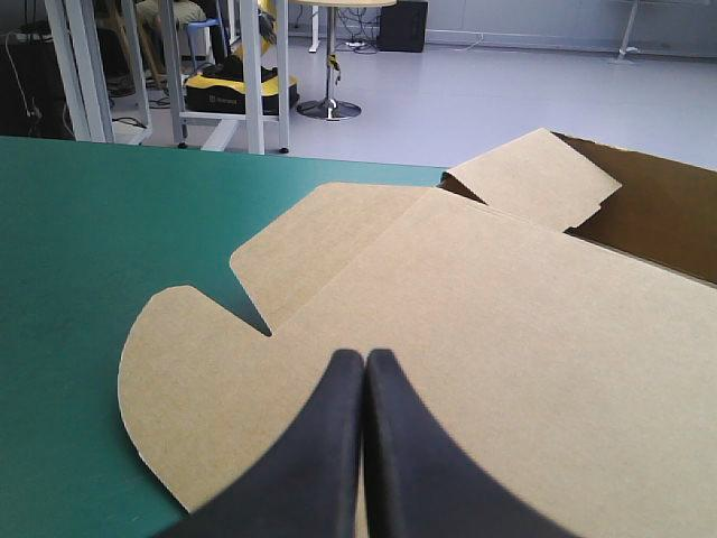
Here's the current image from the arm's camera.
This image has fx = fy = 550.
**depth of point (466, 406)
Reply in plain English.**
Around 0.31 m.

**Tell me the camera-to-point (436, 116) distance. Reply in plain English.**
3.63 m, roughly.

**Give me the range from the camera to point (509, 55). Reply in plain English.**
Looks like 5.40 m.

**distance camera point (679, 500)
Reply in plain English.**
Point (679, 500) sits about 0.25 m away.

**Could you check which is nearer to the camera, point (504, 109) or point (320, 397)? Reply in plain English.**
Point (320, 397) is closest.

